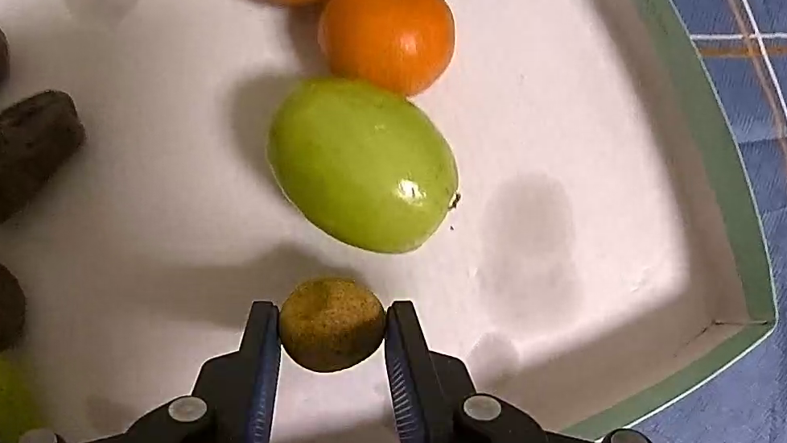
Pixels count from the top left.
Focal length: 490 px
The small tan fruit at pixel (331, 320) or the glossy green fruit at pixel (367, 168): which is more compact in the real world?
small tan fruit
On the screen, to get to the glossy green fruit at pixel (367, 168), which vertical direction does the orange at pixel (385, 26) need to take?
down
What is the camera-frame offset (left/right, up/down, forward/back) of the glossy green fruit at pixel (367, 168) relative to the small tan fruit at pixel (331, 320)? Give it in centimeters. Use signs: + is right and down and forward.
(0.8, -3.5, -0.2)
